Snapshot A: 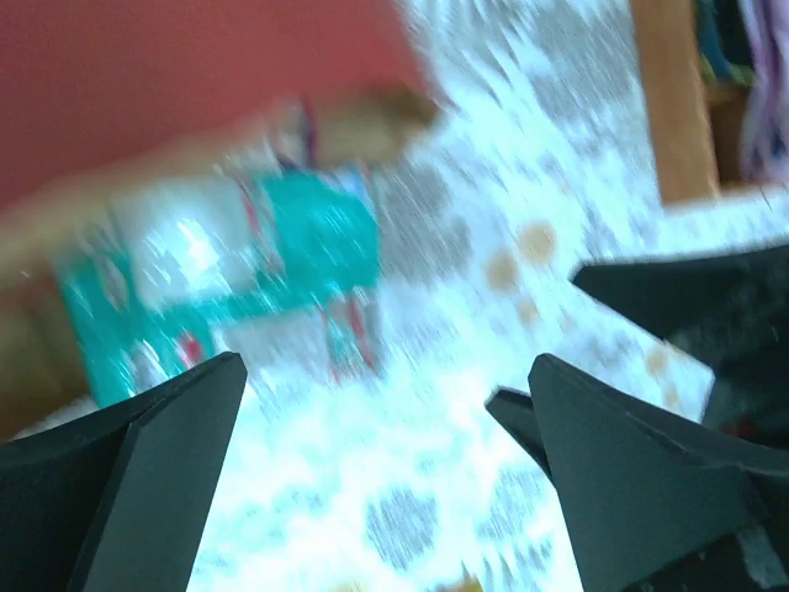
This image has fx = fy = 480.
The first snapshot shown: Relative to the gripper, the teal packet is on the left.
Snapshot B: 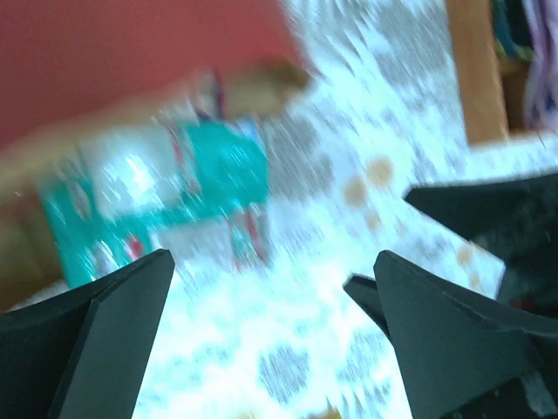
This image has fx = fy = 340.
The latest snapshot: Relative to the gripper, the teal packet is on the left.
